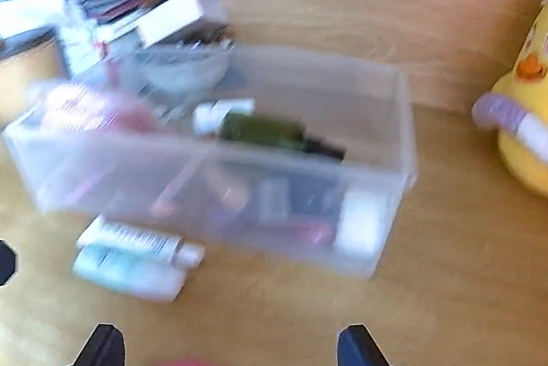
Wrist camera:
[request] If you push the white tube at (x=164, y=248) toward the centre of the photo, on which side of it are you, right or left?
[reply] left
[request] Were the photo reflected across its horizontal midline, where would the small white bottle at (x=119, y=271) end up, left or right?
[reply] left
